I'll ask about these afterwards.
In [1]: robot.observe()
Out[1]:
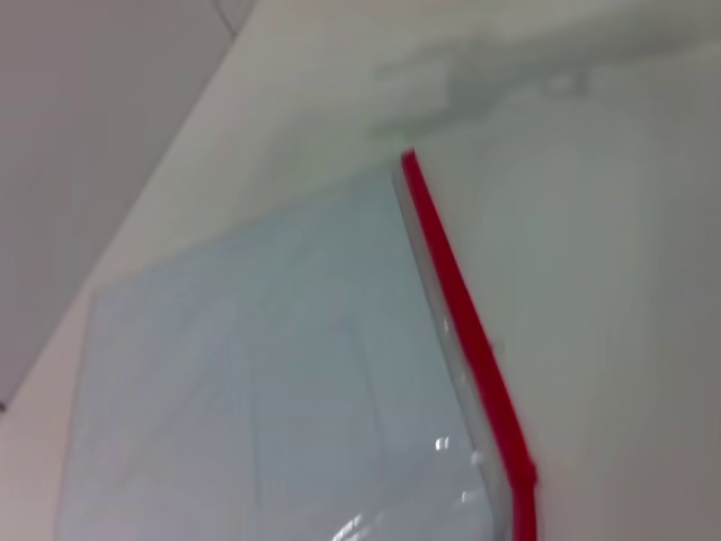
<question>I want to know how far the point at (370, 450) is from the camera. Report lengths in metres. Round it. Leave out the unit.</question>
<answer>0.28</answer>
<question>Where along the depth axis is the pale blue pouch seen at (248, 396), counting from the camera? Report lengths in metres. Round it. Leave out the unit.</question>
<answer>0.33</answer>
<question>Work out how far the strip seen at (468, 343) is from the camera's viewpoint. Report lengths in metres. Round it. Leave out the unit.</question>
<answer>0.29</answer>
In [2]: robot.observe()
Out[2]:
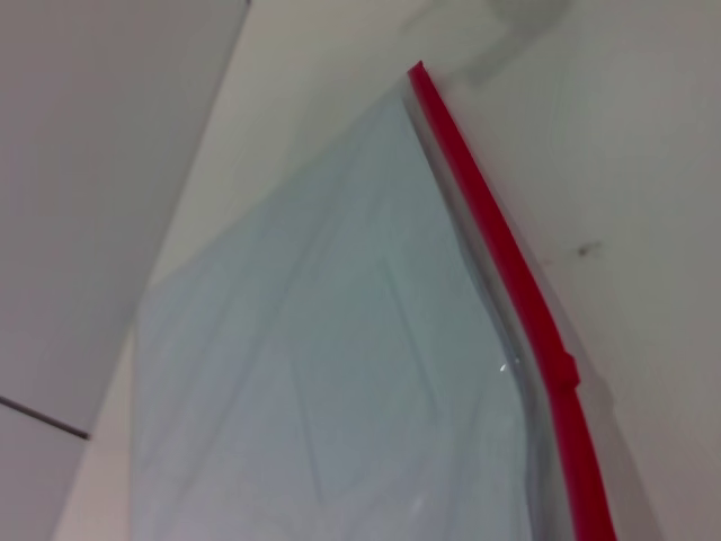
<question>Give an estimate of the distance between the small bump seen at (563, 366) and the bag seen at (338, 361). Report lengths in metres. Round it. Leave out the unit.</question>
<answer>0.10</answer>
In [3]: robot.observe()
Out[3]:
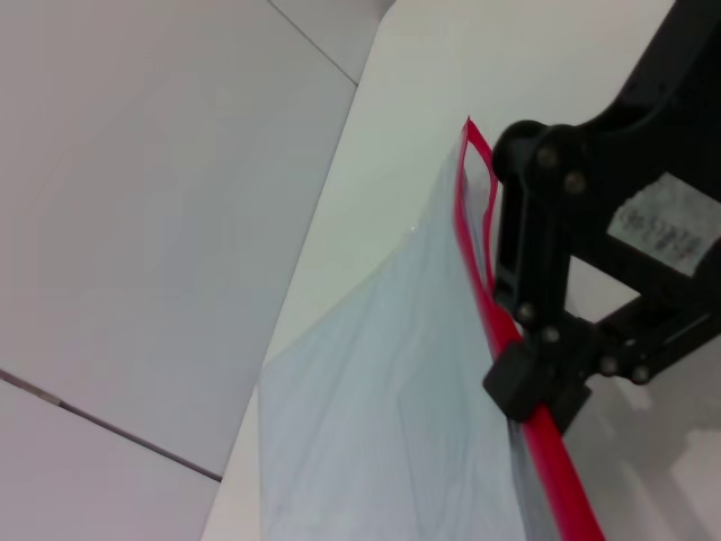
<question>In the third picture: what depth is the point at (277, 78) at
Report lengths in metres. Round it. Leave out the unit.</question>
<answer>0.55</answer>
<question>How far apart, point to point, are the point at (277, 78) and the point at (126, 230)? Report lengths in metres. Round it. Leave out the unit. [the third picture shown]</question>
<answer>0.20</answer>
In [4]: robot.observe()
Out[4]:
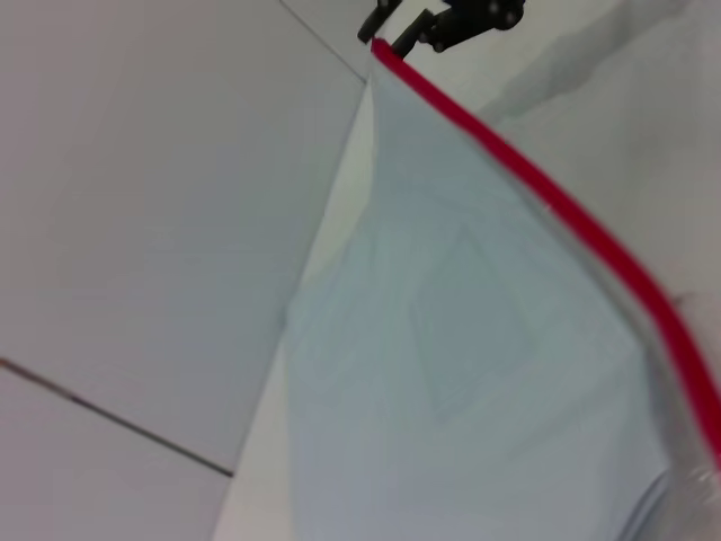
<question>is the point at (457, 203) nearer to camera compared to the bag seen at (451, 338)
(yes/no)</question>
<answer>no</answer>
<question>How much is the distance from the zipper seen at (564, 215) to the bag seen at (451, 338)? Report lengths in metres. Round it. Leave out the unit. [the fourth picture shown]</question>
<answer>0.08</answer>
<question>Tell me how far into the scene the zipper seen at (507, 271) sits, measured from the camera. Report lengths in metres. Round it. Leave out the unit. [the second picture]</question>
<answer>0.24</answer>
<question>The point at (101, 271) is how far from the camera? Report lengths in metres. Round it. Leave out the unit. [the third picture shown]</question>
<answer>0.41</answer>
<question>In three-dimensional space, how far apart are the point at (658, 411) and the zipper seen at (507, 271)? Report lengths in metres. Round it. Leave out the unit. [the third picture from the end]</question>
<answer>0.07</answer>
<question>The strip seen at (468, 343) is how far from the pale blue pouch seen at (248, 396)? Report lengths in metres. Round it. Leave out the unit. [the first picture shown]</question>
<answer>0.11</answer>
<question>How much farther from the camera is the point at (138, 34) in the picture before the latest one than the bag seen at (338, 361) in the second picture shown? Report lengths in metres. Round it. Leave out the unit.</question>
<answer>0.19</answer>
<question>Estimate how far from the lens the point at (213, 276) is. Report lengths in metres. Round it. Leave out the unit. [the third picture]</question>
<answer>0.46</answer>
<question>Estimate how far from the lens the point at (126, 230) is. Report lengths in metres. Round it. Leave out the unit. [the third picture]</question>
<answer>0.43</answer>
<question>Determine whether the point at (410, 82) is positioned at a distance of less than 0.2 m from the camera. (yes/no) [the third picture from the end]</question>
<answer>no</answer>
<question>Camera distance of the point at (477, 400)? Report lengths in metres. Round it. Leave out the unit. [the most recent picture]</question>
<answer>0.30</answer>
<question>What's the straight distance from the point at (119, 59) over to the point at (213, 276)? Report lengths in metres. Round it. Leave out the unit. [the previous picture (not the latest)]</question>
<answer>0.15</answer>
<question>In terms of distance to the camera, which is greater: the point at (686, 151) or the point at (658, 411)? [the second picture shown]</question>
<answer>point at (686, 151)</answer>
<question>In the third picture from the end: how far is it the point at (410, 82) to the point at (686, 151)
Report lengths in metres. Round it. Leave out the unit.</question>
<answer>0.16</answer>
